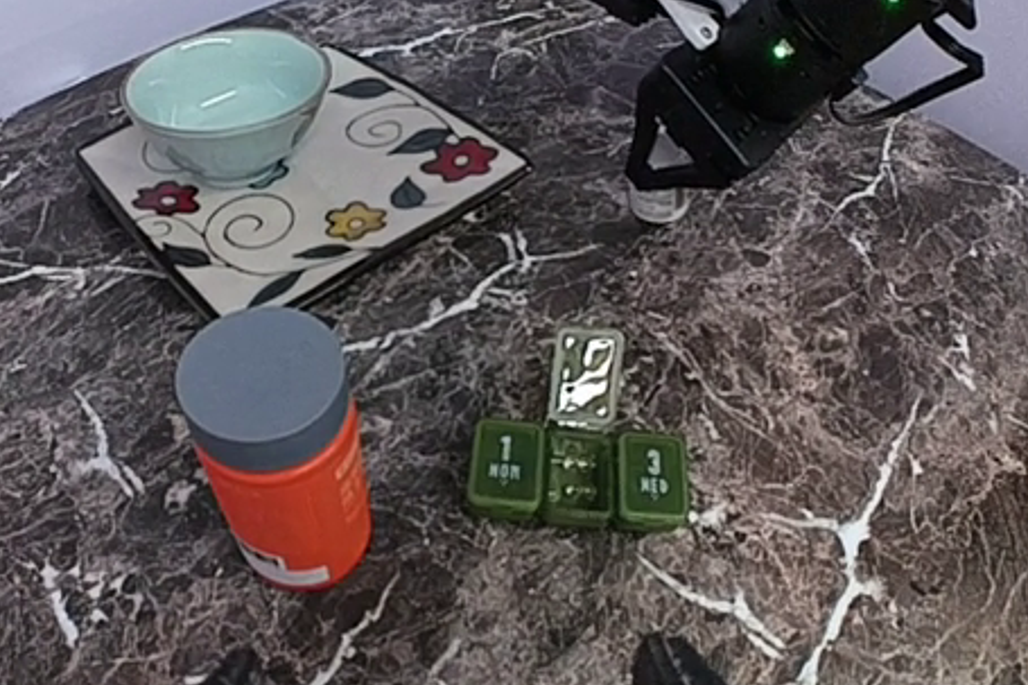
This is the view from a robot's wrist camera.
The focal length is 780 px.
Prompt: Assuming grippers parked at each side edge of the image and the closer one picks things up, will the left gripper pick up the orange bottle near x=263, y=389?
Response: yes

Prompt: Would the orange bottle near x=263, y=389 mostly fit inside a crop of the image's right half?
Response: no

